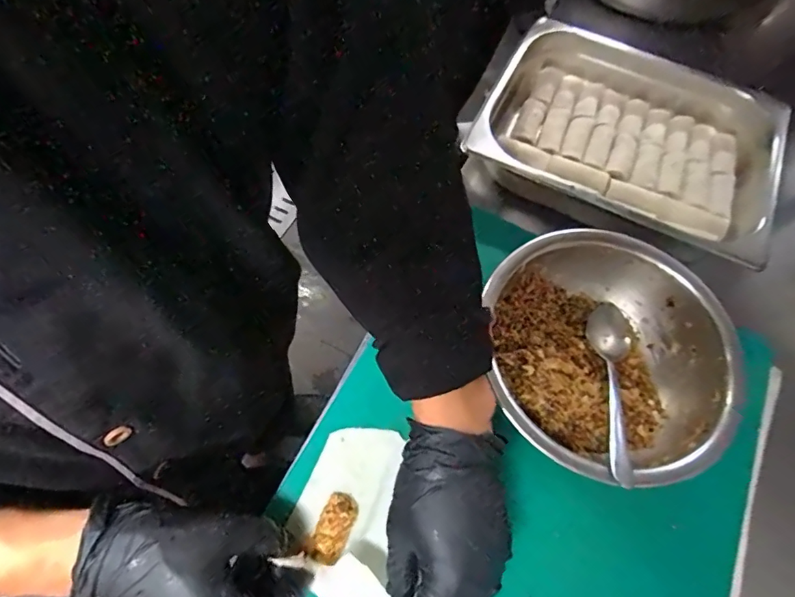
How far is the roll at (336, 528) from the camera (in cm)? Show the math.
Opposite edges: (349, 494), (318, 562)
Physical span ≈ 5.8 cm
Apparent span = √((349 - 318)² + (562 - 494)²) = 75 px
Focal length ≈ 480 px
Depth = focal length · physical span / apparent span = 480 · 5.8 / 75 = 37.1 cm
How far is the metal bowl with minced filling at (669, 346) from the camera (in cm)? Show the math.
Opposite edges: (489, 373), (744, 373)
Physical span ≈ 22.2 cm
Apparent span = 744 - 489 = 255 px
Depth = focal length · physical span / apparent span = 480 · 22.2 / 255 = 41.8 cm
